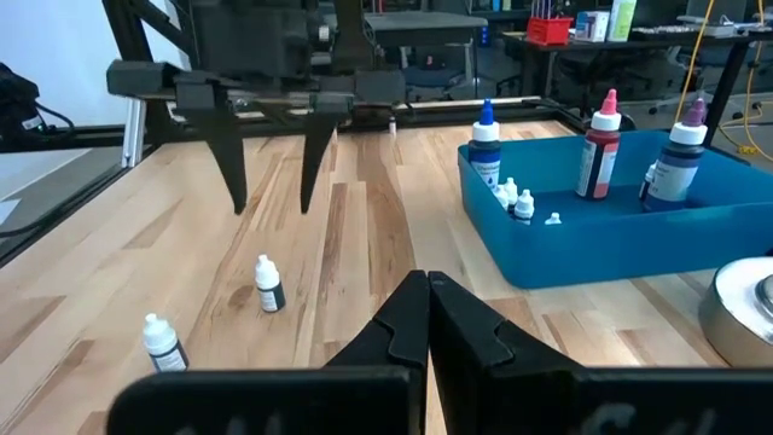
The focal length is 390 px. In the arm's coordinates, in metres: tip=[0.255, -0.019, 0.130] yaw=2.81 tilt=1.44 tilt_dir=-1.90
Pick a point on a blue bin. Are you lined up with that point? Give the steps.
Blue bin: at (616, 242)
Spot straight below the gripper: below the image
Error right in the image ≈ 0.160 m
Error up in the image ≈ 0.172 m
Image right, in the arm's axes = (cos(yaw), sin(yaw)) = (cos(2.81), sin(2.81)) = (-0.946, 0.326)
Image up, in the arm's axes = (-sin(yaw), cos(yaw)) = (-0.326, -0.946)
Move = error right × image right + error up × image up = 0.160 × (-0.946, 0.326) + 0.172 × (-0.326, -0.946) = (-0.207, -0.111) m
Goal = tip + move = (0.255, -0.019) + (-0.207, -0.111) = (0.048, -0.130) m
Distance to move = √((-0.207)² + (-0.111)²) = 0.235 m
Lined up (within 0.02 m)? 0.235 ≥ 0.02, so no
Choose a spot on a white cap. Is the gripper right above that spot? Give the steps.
White cap: at (267, 273)
Spot straight below the gripper: below the image
Error right in the image ≈ -0.112 m
Error up in the image ≈ 0.160 m
Image right, in the arm's axes = (cos(yaw), sin(yaw)) = (cos(2.81), sin(2.81)) = (-0.946, 0.326)
Image up, in the arm's axes = (-sin(yaw), cos(yaw)) = (-0.326, -0.946)
Move = error right × image right + error up × image up = -0.112 × (-0.946, 0.326) + 0.160 × (-0.326, -0.946) = (0.054, -0.188) m
Goal = tip + move = (0.255, -0.019) + (0.054, -0.188) = (0.309, -0.207) m
Distance to move = √(0.054² + (-0.188)²) = 0.196 m
Lined up (within 0.02 m)? 0.196 ≥ 0.02, so no
